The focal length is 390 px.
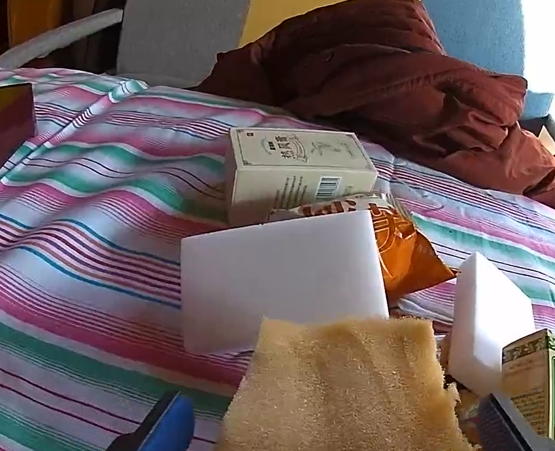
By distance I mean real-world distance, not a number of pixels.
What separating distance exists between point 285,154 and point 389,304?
11.6 cm

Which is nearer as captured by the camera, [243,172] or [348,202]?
[348,202]

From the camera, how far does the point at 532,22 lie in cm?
69.4

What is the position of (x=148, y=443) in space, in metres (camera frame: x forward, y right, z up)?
(0.080, -0.033, -0.050)

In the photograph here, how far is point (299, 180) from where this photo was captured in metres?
0.252

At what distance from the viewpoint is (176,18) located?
90.4 centimetres

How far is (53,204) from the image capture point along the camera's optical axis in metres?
0.259

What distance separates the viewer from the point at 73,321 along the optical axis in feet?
0.633

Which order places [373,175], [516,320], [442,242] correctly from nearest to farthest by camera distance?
[516,320], [373,175], [442,242]

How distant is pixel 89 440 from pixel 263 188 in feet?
0.579

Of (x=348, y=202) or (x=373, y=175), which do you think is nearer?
(x=348, y=202)

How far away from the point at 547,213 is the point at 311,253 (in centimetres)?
33.5

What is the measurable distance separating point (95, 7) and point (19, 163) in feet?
3.351

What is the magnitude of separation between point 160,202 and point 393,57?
22.8 cm

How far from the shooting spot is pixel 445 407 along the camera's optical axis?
94mm

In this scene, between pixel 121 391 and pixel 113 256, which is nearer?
pixel 121 391

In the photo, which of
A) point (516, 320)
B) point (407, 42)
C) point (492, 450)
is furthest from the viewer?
point (407, 42)

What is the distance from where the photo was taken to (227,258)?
191mm

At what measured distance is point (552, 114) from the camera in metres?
0.763

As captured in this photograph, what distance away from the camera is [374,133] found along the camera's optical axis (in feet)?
1.250

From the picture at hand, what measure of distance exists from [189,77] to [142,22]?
0.745ft

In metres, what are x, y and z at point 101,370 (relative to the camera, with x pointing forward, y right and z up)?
(0.175, -0.091, -0.069)

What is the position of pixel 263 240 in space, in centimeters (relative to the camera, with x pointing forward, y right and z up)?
(19.0, -0.7, -0.7)
